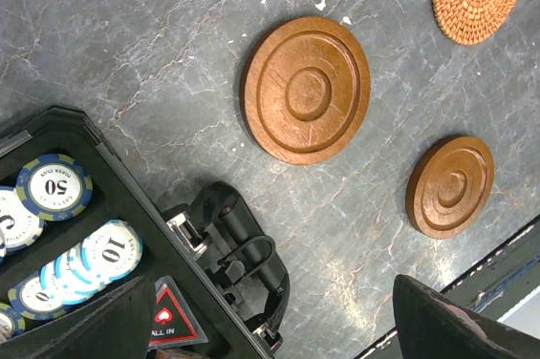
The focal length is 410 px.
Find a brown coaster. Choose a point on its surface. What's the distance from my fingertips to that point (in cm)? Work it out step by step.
Where the fingertips would meet: at (271, 282), depth ≈ 14.9 cm
Brown coaster: at (308, 85), depth ≈ 31.8 cm
Ahead = object depth - fingertip depth = 31.8 - 14.9 = 16.9 cm
Right of the fingertips ≈ 2.6 cm
Down from the fingertips ≈ -13.0 cm
Straight-line distance = √(ahead² + right² + down²) = √(16.9² + 2.6² + (-13.0)²) = 21.5 cm
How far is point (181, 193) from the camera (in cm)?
31.5
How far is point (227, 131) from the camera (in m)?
0.311
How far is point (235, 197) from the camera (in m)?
0.317
